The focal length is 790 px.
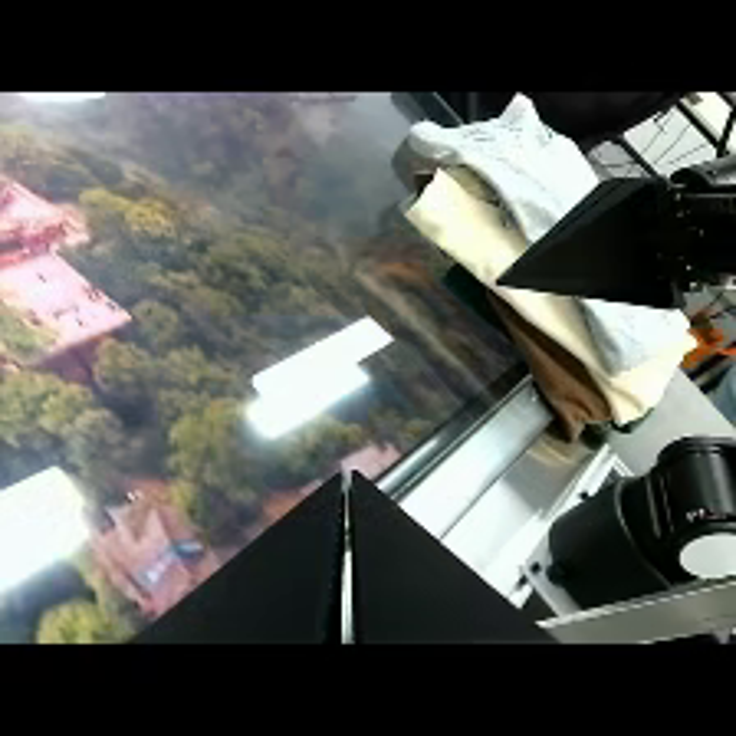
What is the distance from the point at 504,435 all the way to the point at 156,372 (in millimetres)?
349

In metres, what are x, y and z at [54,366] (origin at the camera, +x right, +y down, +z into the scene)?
(-0.176, -0.009, 0.480)

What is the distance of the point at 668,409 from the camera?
0.97 metres

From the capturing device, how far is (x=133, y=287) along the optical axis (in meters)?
0.55

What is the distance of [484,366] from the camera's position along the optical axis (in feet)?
2.56

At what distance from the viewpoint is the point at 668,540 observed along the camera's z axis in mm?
538

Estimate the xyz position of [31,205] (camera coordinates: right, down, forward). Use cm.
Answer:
(-21.5, -12.1, 54.3)

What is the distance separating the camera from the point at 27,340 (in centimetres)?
48.0

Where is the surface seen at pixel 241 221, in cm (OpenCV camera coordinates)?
(-8.7, -13.6, 67.4)

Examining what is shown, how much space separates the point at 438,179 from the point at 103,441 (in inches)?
18.11

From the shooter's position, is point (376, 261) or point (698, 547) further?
point (376, 261)

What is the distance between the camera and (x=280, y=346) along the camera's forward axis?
24.17 inches

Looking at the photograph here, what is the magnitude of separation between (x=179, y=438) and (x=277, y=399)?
0.310 feet

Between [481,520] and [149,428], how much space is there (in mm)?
288

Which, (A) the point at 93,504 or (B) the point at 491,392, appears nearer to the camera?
(A) the point at 93,504

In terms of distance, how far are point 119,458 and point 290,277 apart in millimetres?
255

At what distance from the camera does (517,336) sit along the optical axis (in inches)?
31.76

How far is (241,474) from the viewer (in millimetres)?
522

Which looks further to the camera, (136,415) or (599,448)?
(599,448)

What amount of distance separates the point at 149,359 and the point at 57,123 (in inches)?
8.83

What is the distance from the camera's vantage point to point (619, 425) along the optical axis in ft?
2.69
